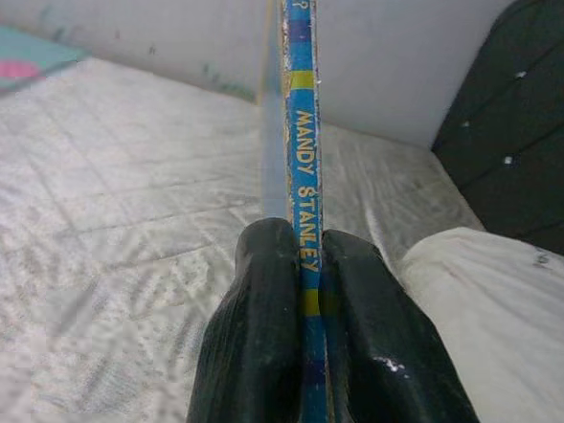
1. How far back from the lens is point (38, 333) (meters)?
Roughly 0.473 meters from the viewpoint.
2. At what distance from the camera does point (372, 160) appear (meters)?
Its depth is about 1.214 meters.
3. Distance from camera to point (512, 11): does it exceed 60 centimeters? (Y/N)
Y
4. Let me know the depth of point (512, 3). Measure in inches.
Estimated at 46.2 inches.
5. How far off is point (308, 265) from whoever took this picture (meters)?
0.089 meters from the camera.
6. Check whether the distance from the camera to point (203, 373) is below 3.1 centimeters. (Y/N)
N
